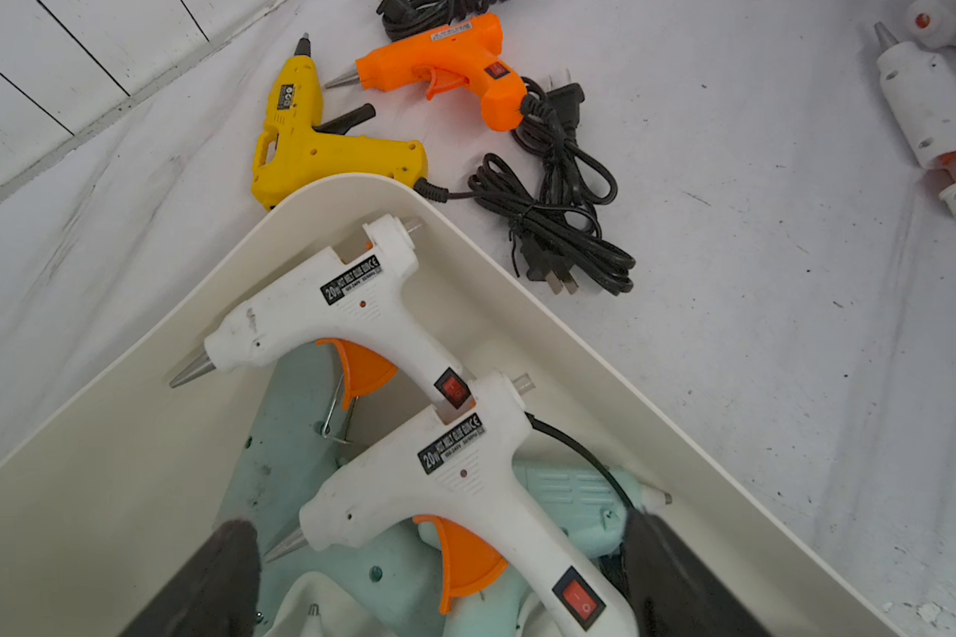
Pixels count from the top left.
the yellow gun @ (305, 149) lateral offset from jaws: 7 centimetres left
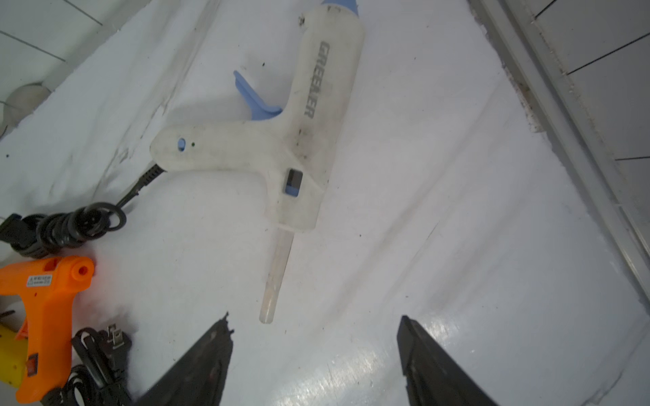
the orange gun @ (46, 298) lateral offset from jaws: 24 centimetres left
